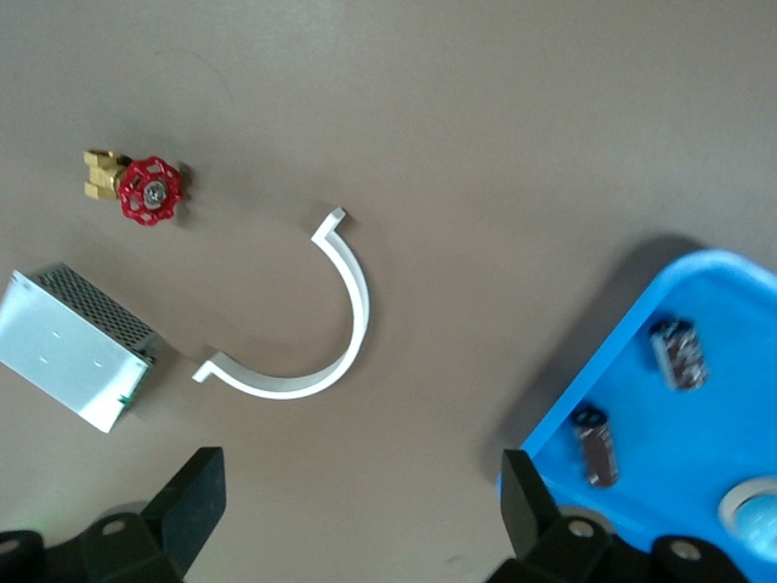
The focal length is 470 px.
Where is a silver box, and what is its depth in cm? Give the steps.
Position in the image: (68, 339)
Opposite edges: (38, 387), (102, 293)
Apparent size = √((102 - 38)² + (387 - 293)²) = 114 px
True size ≈ 10.4 cm
Depth = focal length · true size / apparent size = 470 · 10.4 / 114 = 42.9 cm
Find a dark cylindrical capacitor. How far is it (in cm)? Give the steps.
Position in the image: (673, 337)
Opposite edges: (668, 319), (689, 389)
Apparent size = √((689 - 668)² + (389 - 319)²) = 73 px
True size ≈ 5.2 cm
Depth = focal length · true size / apparent size = 470 · 5.2 / 73 = 33.5 cm
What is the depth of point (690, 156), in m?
0.313
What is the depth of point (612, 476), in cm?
37.6
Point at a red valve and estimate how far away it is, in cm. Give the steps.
Position in the image: (149, 187)
Opposite edges: (135, 220), (165, 163)
Apparent size = √((165 - 135)² + (220 - 163)²) = 64 px
True size ≈ 4.7 cm
Depth = focal length · true size / apparent size = 470 · 4.7 / 64 = 34.5 cm
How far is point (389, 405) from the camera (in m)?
0.416
